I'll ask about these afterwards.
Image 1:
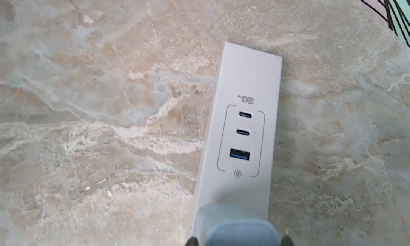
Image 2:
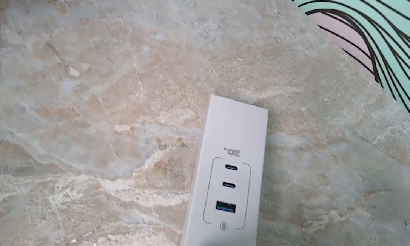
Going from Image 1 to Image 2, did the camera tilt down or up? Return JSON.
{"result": "up"}

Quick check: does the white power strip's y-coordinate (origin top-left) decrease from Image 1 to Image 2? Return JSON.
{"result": "no"}

